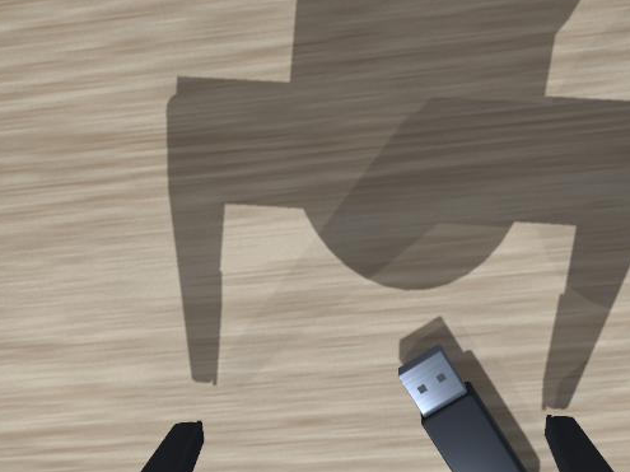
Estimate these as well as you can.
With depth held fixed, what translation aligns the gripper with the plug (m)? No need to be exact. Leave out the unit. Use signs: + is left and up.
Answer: (-0.02, 0.00)
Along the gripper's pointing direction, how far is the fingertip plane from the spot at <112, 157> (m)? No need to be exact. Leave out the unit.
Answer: 0.03
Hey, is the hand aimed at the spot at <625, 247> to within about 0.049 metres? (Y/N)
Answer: N.
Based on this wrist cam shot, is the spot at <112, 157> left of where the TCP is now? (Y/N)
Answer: Y.
